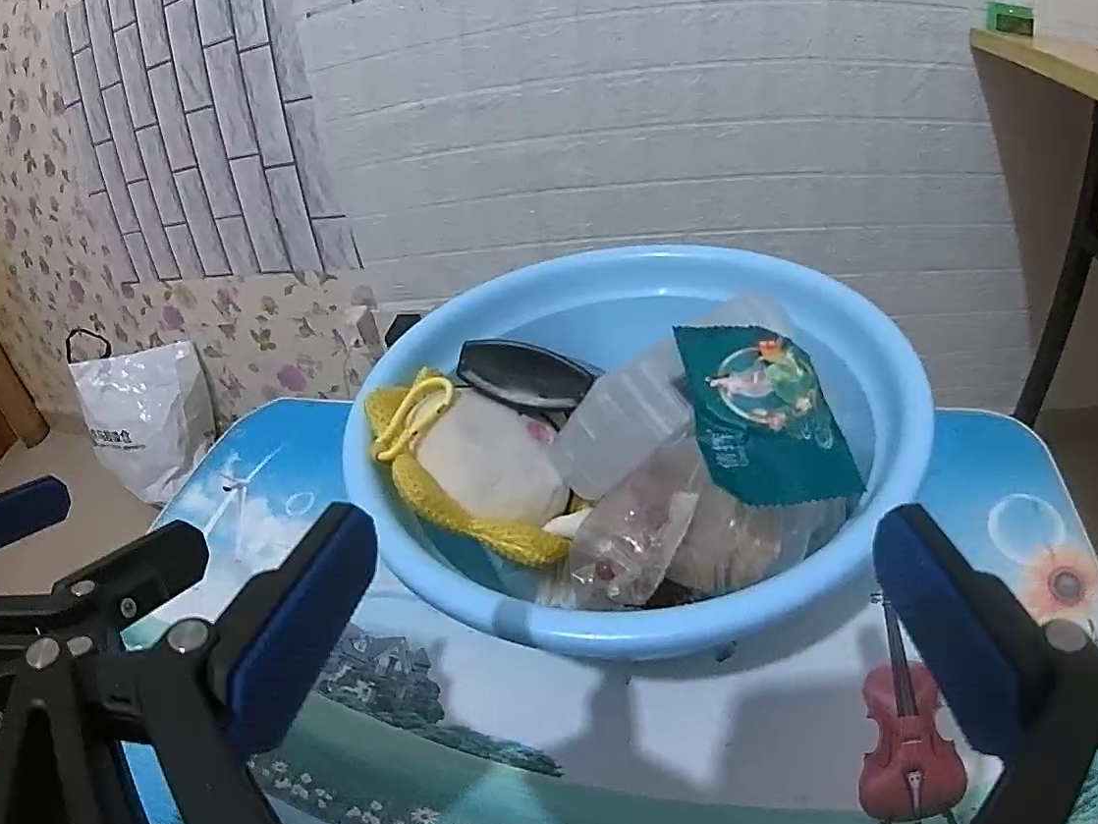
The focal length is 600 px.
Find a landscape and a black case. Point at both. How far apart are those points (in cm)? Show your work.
Landscape: pixel (732, 730), depth ≈ 20.2 cm
Black case: pixel (525, 371), depth ≈ 24.6 cm
Difference across the image ≈ 16.7 cm
Depth difference = 24.6 − 20.2 = 4.4 cm
Distance = √(difference across the image² + depth difference²) = √(16.7² + 4.4²) = 17.3 cm
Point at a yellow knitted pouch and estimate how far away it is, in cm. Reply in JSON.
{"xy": [447, 514], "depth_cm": 21.0}
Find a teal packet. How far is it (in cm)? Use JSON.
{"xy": [766, 420], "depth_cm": 20.1}
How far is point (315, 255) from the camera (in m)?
0.872
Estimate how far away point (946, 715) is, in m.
0.187
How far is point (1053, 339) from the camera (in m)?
0.706
